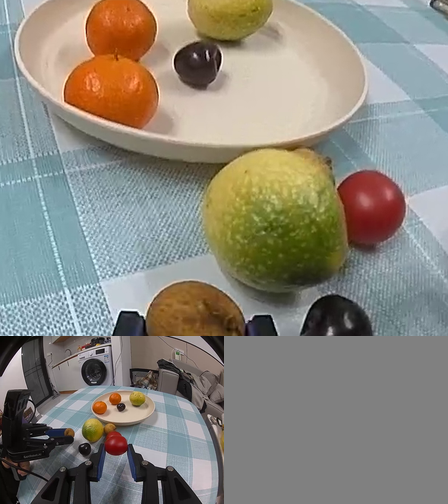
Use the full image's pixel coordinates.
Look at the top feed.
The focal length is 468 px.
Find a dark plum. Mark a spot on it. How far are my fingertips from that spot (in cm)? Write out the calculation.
Where the fingertips would meet: pixel (195, 331), depth ≈ 13.1 cm
Dark plum: pixel (198, 63), depth ≈ 29.0 cm
Ahead = object depth − fingertip depth = 29.0 − 13.1 = 15.9 cm
Right of the fingertips ≈ 0.2 cm
Down from the fingertips ≈ -12.8 cm
Straight-line distance = √(ahead² + right² + down²) = √(15.9² + 0.2² + (-12.8)²) = 20.4 cm
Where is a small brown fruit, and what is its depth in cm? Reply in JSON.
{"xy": [197, 327], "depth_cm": 13.4}
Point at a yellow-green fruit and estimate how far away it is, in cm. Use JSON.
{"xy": [231, 4], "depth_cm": 31.6}
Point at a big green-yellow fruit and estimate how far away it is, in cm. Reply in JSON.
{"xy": [272, 221], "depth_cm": 17.5}
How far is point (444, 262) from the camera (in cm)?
23.2
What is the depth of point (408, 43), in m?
0.42
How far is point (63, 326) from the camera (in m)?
0.18
